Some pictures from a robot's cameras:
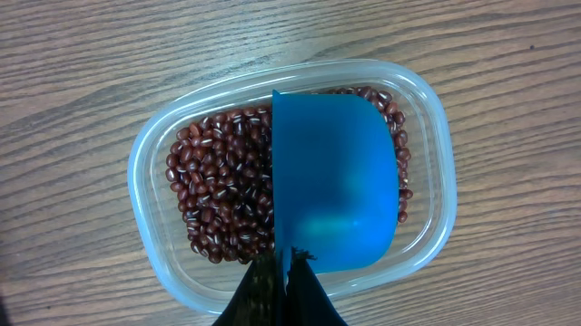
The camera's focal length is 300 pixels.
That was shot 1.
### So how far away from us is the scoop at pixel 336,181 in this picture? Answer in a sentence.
The distance between the lens and the scoop at pixel 336,181 is 0.105 meters.

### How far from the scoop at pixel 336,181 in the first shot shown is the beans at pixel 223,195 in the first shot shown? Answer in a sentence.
distance from the beans at pixel 223,195 in the first shot shown to the scoop at pixel 336,181 in the first shot shown is roughly 0.077 meters

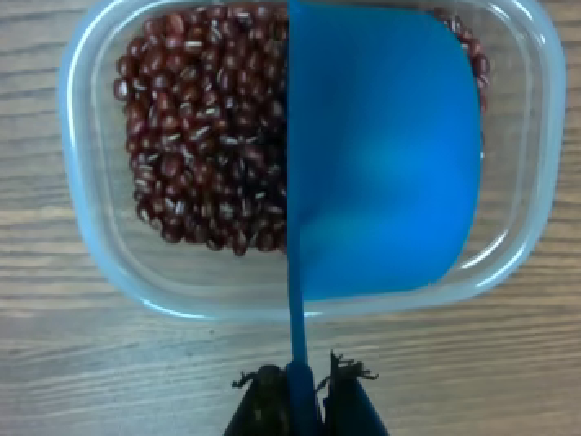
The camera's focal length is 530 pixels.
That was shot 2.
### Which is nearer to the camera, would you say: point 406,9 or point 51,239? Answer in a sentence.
Point 406,9 and point 51,239 differ in depth, and the closer of them is point 406,9.

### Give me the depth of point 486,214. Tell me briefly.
Point 486,214 sits 0.248 meters from the camera.

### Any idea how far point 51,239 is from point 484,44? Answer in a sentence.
The real-world distance between point 51,239 and point 484,44 is approximately 0.203 meters.

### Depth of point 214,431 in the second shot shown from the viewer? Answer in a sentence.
From the lens, point 214,431 in the second shot shown is about 0.293 meters away.

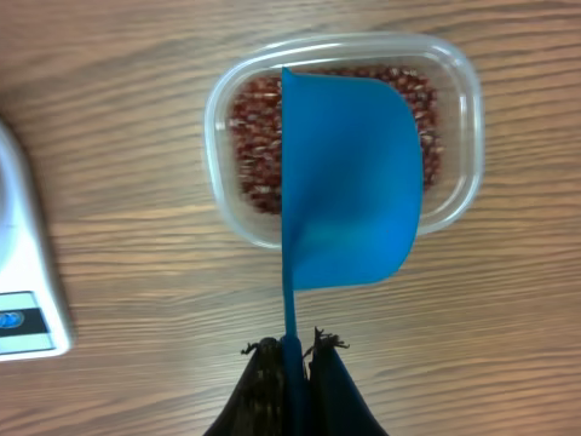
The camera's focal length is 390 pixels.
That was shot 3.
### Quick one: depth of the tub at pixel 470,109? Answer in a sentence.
The camera is separated from the tub at pixel 470,109 by 0.221 meters.

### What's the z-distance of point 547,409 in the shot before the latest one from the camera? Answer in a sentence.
The scene depth at point 547,409 in the shot before the latest one is 0.304 meters.

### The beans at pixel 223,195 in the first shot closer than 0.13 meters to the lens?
no

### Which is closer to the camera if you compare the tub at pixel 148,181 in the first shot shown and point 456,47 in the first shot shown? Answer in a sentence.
When the tub at pixel 148,181 in the first shot shown and point 456,47 in the first shot shown are compared by distance to the camera, the closer is the tub at pixel 148,181 in the first shot shown.

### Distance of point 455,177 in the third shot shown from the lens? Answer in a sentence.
The estimated depth of point 455,177 in the third shot shown from the camera is 0.243 meters.

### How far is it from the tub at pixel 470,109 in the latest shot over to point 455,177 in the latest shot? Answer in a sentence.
Point 455,177 in the latest shot lies at a distance from the tub at pixel 470,109 in the latest shot of about 0.043 meters.

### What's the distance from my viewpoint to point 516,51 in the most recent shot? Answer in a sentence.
The estimated depth of point 516,51 in the most recent shot from the camera is 0.276 meters.

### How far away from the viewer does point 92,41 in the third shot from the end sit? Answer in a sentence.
The scene depth at point 92,41 in the third shot from the end is 0.193 meters.

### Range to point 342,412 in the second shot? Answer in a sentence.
The scene depth at point 342,412 in the second shot is 0.074 meters.

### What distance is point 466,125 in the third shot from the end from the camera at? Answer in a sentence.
The scene depth at point 466,125 in the third shot from the end is 0.221 meters.

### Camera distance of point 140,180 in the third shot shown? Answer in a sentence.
The estimated depth of point 140,180 in the third shot shown from the camera is 0.301 meters.

